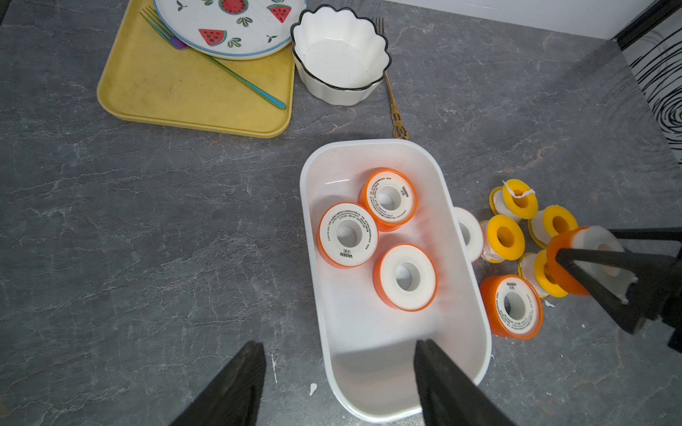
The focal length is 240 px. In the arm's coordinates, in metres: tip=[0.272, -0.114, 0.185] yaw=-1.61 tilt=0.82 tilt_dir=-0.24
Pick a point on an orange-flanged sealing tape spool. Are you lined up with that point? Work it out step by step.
Orange-flanged sealing tape spool: at (512, 304)
Going straight down, the gripper lands at: (304, 319)
Offset right in the image ≈ 0.267 m
Offset up in the image ≈ 0.012 m
Image right, in the arm's axes = (cos(yaw), sin(yaw)) = (cos(-1.61), sin(-1.61)) = (-0.039, -0.999)
Image up, in the arm's axes = (-sin(yaw), cos(yaw)) = (0.999, -0.039)
Move = offset right × image right + offset up × image up = 0.267 × (-0.039, -0.999) + 0.012 × (0.999, -0.039) = (0.002, -0.267) m
New position = tip + move = (0.272, -0.114) + (0.002, -0.267) = (0.274, -0.381) m
Length of the move = √(0.002² + (-0.267)²) = 0.267 m
Lined up (within 0.02 m)? 0.267 ≥ 0.02, so no
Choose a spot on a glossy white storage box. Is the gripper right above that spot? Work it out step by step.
Glossy white storage box: at (370, 334)
Going straight down, the gripper lands at: (304, 319)
Offset right in the image ≈ 0.074 m
Offset up in the image ≈ -0.017 m
Image right, in the arm's axes = (cos(yaw), sin(yaw)) = (cos(-1.61), sin(-1.61)) = (-0.039, -0.999)
Image up, in the arm's axes = (-sin(yaw), cos(yaw)) = (0.999, -0.039)
Move = offset right × image right + offset up × image up = 0.074 × (-0.039, -0.999) + (-0.017) × (0.999, -0.039) = (-0.020, -0.073) m
New position = tip + move = (0.272, -0.114) + (-0.020, -0.073) = (0.252, -0.187) m
Length of the move = √((-0.020)² + (-0.073)²) = 0.076 m
Lined up (within 0.02 m)? 0.076 ≥ 0.02, so no
